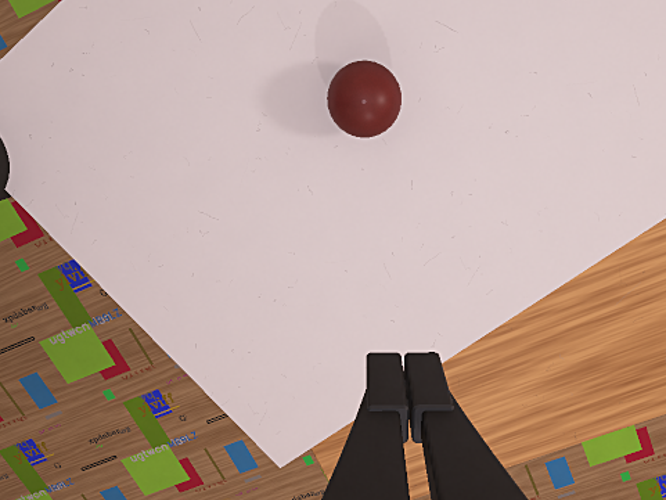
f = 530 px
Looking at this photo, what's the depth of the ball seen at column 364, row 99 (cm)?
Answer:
37.7
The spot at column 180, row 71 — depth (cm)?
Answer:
43.6
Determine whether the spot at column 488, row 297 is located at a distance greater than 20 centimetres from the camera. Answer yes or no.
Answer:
Yes.
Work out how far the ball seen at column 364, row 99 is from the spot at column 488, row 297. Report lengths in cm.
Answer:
21.7
